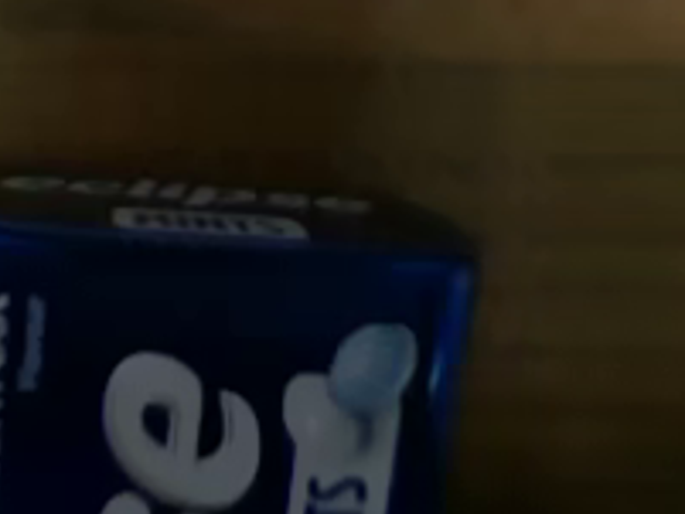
Which is at less depth: the blue mint box seen at <189, 502> or the point at <519, 79>?

The blue mint box seen at <189, 502>

Looking at this photo, what's the depth of the point at <192, 199>? A rough figure will do. Write numbers in words.

Nine centimetres

depth of the point at <669, 345>
A rough figure will do. Write numbers in words.

Eleven centimetres

